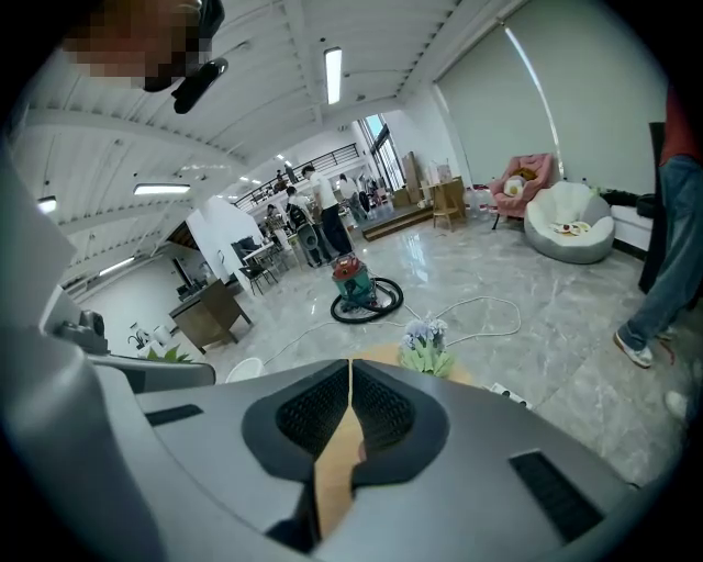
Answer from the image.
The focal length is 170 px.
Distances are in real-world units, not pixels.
Query: need distance point (x=363, y=348) to point (x=301, y=322)
Tell me briefly.
Result: They're about 0.84 meters apart.
Query: Find the distance between point (x=301, y=322) and the camera. Tell me briefly.
Result: Point (x=301, y=322) sits about 1.66 meters away.
Query: Depth of point (x=498, y=318) from the viewer? Tell me briefly.
Result: Depth: 0.78 meters.
